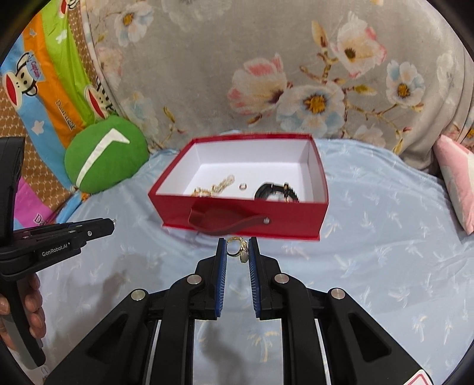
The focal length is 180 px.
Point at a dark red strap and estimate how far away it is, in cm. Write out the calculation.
Location: (219, 221)
Opposite edges: (188, 221), (263, 222)
Size in pixels = sqrt((263 - 188)^2 + (222 - 221)^2) = 75 px
Actual size: about 12.7 cm
Distance from the camera = focal length * actual size / size in pixels = 180 * 12.7 / 75 = 30.5 cm
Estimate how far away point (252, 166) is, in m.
0.497
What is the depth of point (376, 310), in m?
0.179
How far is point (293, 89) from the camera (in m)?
0.437
